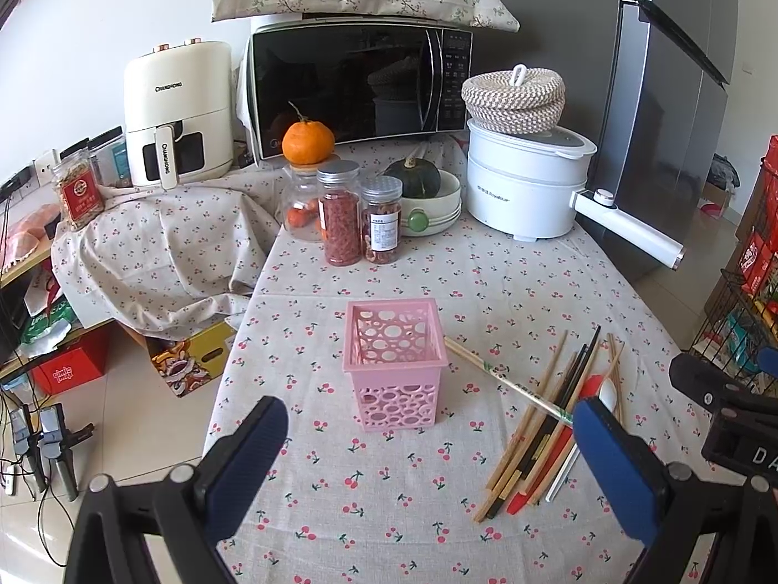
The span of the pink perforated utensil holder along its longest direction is 12 cm.
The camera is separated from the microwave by 54 cm.
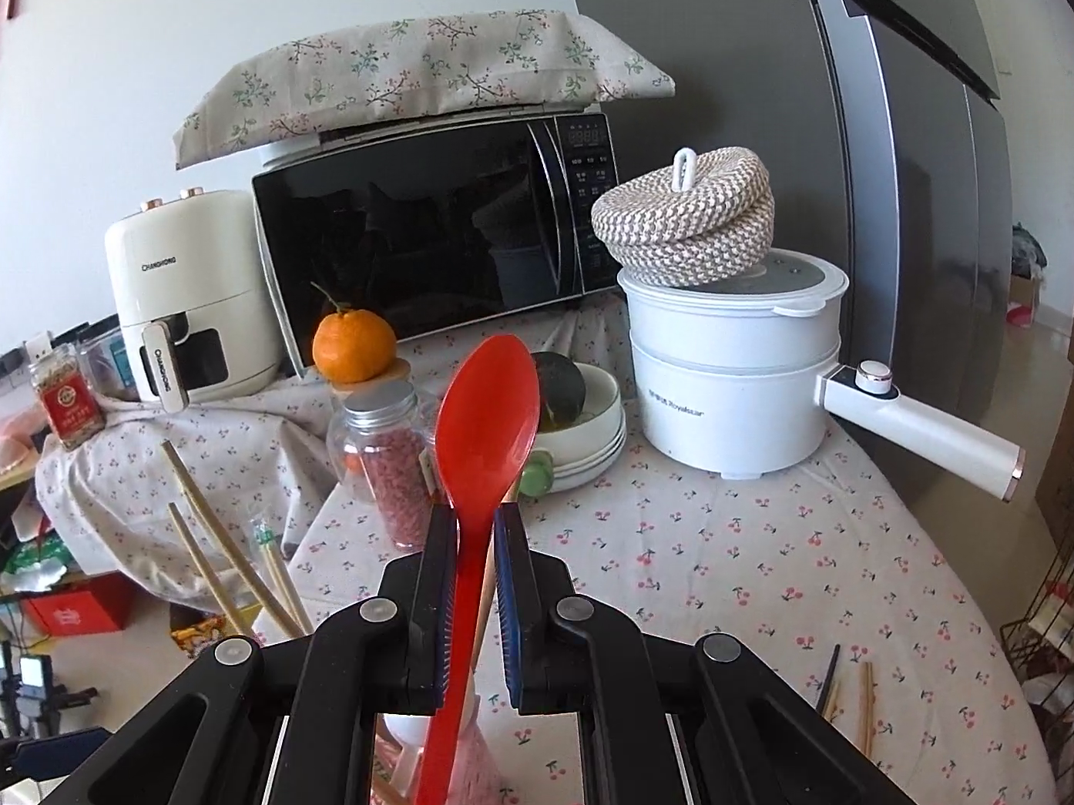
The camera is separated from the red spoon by 13 cm.
